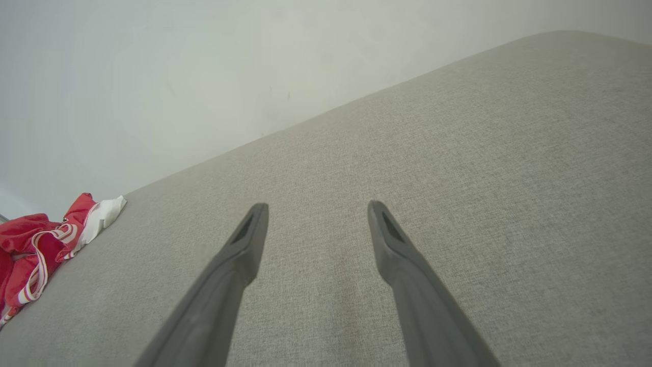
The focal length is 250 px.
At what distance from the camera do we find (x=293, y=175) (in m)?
0.30

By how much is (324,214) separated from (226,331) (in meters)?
0.17

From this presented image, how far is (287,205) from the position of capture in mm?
263

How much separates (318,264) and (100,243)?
0.39m

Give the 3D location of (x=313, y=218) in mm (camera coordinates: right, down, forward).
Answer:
(-11, 35, 235)

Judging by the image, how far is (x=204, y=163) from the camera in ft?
1.60

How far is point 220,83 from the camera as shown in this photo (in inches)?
24.00

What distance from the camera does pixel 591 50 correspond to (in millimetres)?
278

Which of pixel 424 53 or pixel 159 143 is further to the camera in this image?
pixel 159 143

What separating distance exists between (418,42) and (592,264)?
54.7 cm

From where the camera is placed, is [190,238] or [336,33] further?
[336,33]

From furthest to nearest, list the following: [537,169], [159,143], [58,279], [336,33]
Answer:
[159,143] → [336,33] → [58,279] → [537,169]

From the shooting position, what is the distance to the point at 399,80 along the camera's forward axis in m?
0.60

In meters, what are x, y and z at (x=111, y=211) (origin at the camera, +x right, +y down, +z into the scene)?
(-0.376, 0.052, 0.431)

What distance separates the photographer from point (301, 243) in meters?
0.22

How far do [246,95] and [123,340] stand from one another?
54.3 centimetres

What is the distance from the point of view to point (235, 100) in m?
0.63

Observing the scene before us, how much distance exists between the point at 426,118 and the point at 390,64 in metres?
0.35

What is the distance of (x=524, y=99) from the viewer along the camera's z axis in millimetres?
250

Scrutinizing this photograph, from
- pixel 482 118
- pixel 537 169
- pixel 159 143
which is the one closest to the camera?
pixel 537 169

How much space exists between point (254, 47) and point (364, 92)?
0.28 metres

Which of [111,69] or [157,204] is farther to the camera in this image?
[111,69]

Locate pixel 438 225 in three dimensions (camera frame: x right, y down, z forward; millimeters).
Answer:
(85, 32, 186)
